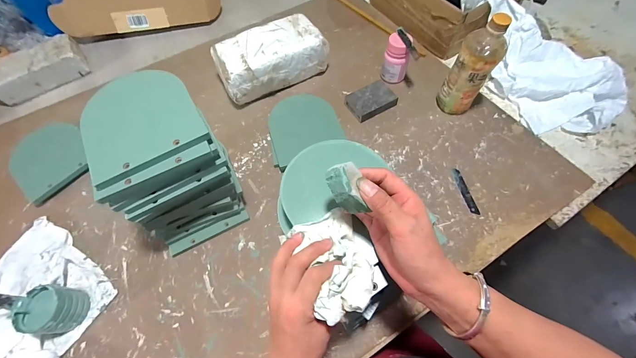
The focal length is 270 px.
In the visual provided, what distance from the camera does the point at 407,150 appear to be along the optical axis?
581 millimetres

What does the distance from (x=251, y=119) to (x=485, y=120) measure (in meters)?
0.53

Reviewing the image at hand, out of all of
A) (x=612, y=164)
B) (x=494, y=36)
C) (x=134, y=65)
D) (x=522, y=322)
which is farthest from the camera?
(x=134, y=65)

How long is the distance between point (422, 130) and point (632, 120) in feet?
1.57

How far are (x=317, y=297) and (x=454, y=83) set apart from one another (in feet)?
1.67

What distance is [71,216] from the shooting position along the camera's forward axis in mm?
546

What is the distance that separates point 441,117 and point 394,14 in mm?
367

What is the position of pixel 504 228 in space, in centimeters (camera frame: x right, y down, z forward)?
(33.4, 8.9, 49.5)

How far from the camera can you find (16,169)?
570 millimetres

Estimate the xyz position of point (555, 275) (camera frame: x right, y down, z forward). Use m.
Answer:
(1.206, 0.491, 1.401)

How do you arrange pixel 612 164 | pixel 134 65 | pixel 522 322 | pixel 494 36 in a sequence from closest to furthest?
pixel 522 322
pixel 494 36
pixel 612 164
pixel 134 65

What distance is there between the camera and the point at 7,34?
0.78m

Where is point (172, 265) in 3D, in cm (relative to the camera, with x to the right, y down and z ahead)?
(-26.0, 15.5, 49.1)

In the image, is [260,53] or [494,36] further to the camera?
[260,53]

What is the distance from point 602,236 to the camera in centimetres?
133.5

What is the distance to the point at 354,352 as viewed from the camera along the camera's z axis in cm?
41.6

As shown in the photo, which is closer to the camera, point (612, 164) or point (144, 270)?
point (144, 270)

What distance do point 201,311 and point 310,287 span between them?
0.28 meters

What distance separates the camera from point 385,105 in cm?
62.2

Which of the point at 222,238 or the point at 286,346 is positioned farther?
the point at 222,238

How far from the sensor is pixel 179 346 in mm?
430

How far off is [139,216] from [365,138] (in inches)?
17.19

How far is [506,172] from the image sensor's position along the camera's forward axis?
1.810 feet
